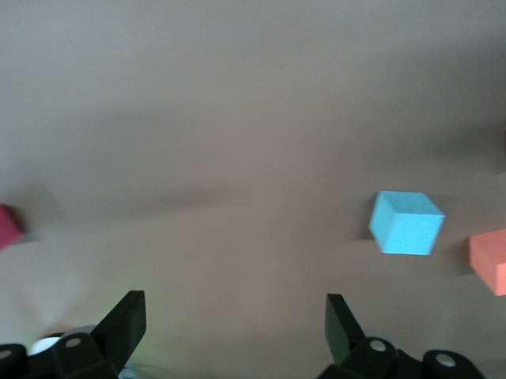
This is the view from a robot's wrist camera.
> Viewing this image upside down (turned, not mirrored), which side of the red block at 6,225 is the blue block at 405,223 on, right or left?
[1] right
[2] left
[2]
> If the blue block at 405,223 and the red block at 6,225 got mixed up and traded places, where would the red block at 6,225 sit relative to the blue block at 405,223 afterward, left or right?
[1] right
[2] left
[1]
